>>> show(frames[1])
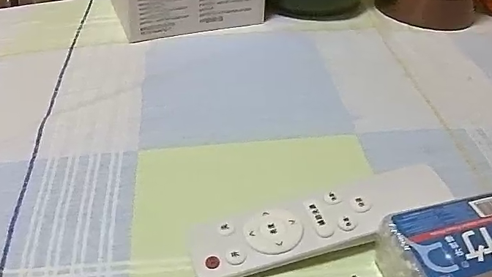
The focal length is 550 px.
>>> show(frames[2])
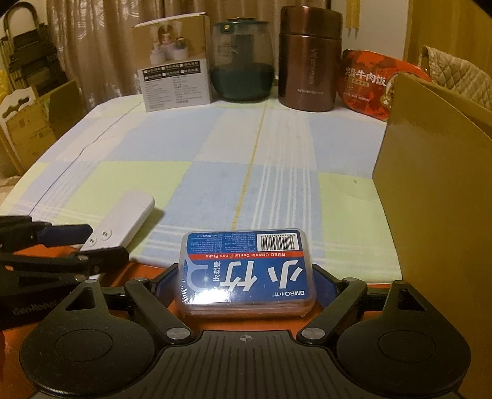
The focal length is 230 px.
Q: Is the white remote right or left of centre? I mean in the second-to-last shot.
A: right
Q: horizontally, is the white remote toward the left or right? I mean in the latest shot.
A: left
